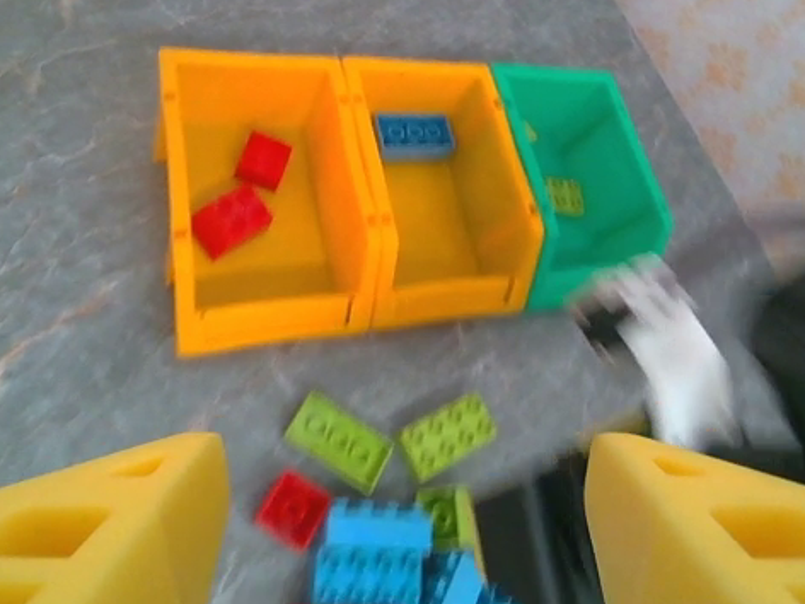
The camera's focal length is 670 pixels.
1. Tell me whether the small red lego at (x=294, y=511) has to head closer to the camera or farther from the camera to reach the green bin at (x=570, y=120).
Farther.
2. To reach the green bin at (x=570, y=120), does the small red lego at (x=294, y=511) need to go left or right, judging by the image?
Right.
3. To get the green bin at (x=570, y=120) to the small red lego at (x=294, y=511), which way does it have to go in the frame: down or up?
Down.
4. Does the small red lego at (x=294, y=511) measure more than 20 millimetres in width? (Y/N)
Y.
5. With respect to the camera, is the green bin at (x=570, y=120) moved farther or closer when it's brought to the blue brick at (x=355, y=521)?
Closer.
